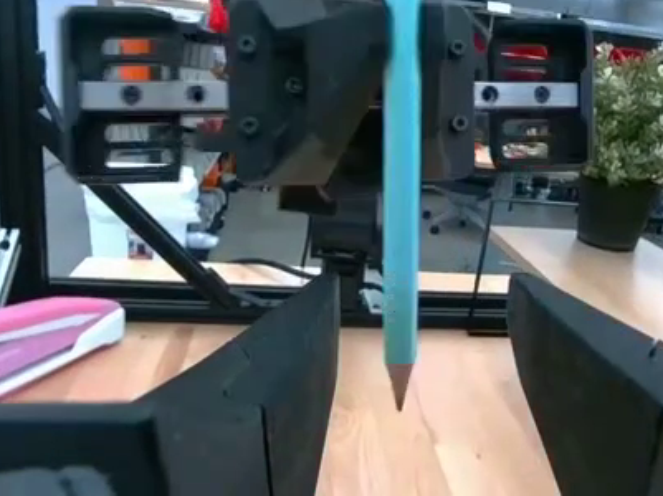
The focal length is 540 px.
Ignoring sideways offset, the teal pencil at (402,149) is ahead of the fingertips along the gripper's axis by 1cm.
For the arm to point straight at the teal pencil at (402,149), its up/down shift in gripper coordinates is 3cm up.
